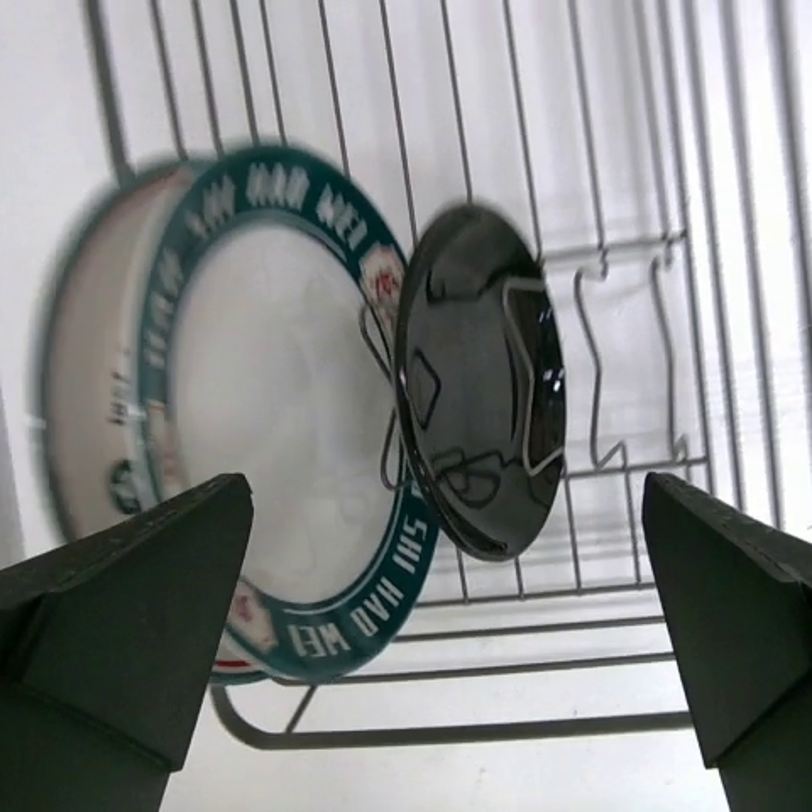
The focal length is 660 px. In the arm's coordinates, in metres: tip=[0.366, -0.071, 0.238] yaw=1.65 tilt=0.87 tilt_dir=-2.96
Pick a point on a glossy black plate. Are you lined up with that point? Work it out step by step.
Glossy black plate: pixel (479, 381)
Where the gripper would land if lowered straight down: (485, 448)
Gap right in the picture ≈ -0.003 m
Gap up in the picture ≈ 0.026 m
Picture right, in the arm's axes = (cos(yaw), sin(yaw)) = (cos(1.65), sin(1.65)) = (-0.079, 0.997)
Picture up, in the arm's axes = (-sin(yaw), cos(yaw)) = (-0.997, -0.079)
Move = gap right × picture right + gap up × picture up = -0.003 × (-0.079, 0.997) + 0.026 × (-0.997, -0.079) = (-0.026, -0.005) m
Goal = tip + move = (0.366, -0.071) + (-0.026, -0.005) = (0.340, -0.076) m
Length of the move = √((-0.026)² + (-0.005)²) = 0.026 m
Lined up (within 0.02 m)? 0.026 ≥ 0.02, so no
